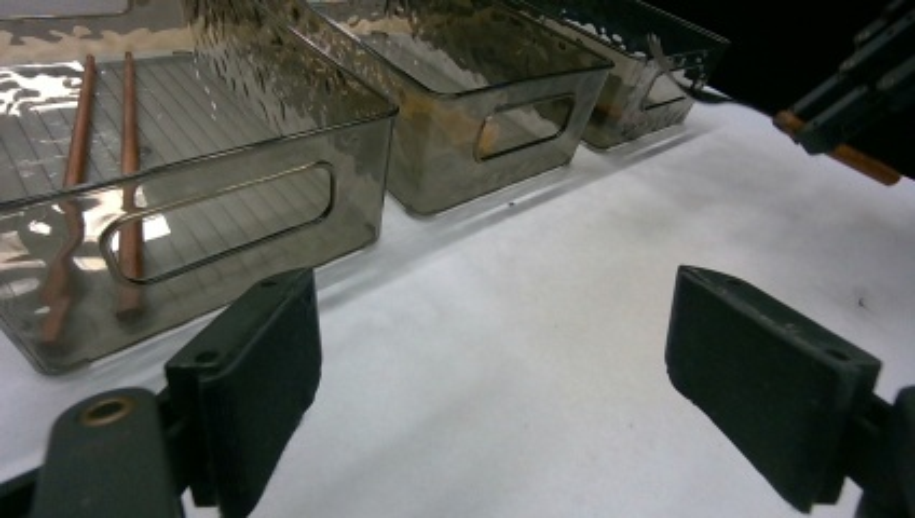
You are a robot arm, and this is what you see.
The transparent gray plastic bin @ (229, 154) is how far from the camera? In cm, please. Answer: 15.7
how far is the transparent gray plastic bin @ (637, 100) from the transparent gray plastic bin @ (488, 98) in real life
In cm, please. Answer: 17.6
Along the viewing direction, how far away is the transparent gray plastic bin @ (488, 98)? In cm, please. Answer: 23.8
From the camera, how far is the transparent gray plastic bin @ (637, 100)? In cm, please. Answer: 35.8
